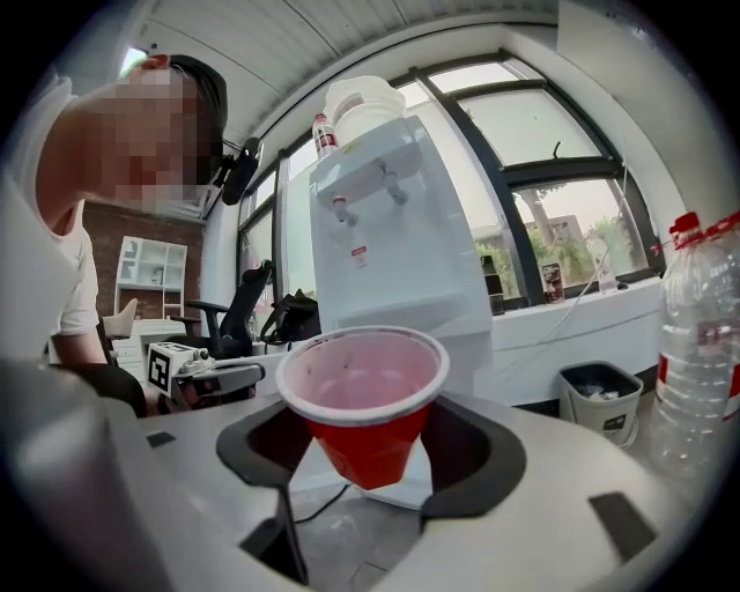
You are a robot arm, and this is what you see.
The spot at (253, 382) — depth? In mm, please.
around 209 millimetres
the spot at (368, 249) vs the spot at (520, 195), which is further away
the spot at (520, 195)
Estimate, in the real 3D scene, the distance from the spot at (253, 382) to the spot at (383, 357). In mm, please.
around 223 millimetres
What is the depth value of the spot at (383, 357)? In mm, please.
around 98 millimetres
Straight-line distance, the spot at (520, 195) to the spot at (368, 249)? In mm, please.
around 946 millimetres
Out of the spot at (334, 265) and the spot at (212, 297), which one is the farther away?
the spot at (212, 297)
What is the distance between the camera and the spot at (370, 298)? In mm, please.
around 305 millimetres
